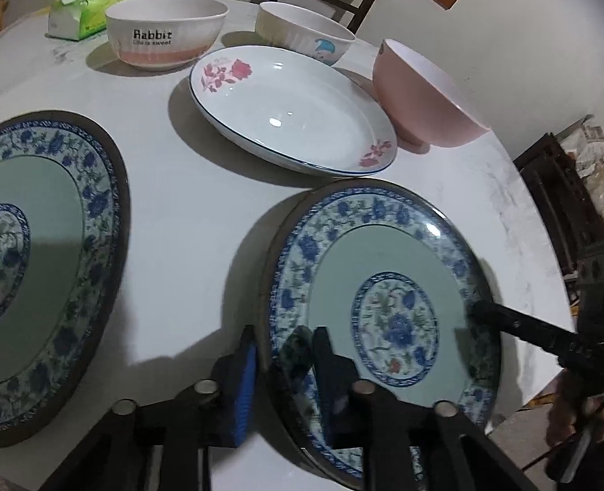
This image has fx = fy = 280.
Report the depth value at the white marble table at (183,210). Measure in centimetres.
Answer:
Around 14.0 centimeters.
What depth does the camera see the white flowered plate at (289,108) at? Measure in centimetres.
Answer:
Around 22.4 centimeters.
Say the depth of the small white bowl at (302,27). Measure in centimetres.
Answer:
Around 20.2 centimeters.
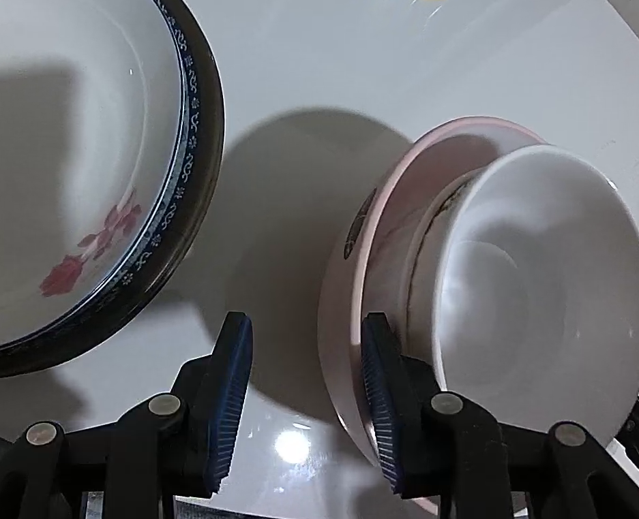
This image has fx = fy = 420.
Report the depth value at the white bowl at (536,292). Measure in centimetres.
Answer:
Around 16.7 centimeters.
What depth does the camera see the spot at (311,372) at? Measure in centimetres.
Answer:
Around 18.6 centimeters.
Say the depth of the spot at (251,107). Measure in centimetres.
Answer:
Around 19.0 centimeters.
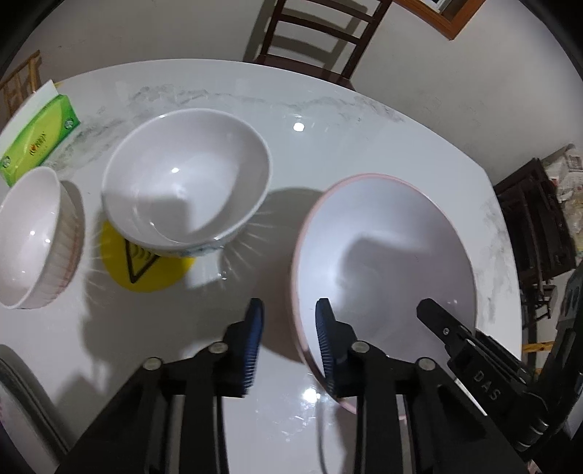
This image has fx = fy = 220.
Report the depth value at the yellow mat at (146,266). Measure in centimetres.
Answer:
Around 14.9 centimeters.
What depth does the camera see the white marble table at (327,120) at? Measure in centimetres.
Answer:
Around 26.6 centimeters.
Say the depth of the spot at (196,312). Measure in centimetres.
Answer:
Around 15.1 centimeters.
